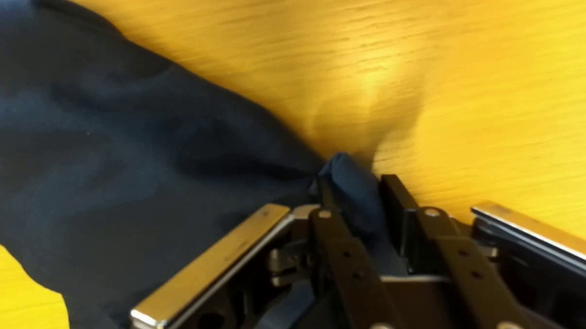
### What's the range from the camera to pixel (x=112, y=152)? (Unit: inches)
7 inches.

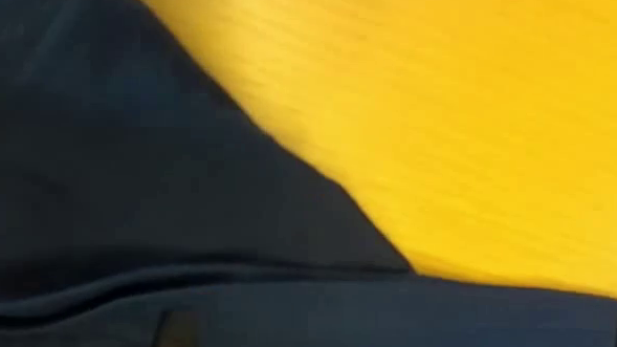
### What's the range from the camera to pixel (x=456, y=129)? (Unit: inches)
12 inches.

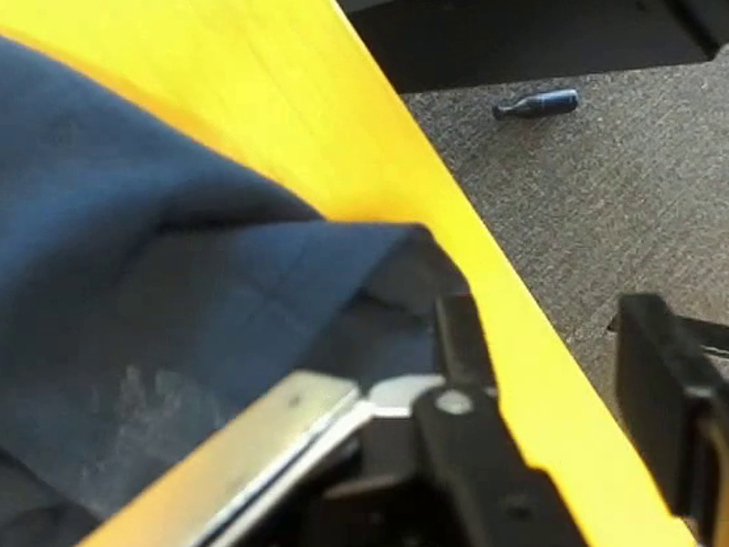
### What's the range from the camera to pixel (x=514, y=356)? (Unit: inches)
12 inches.

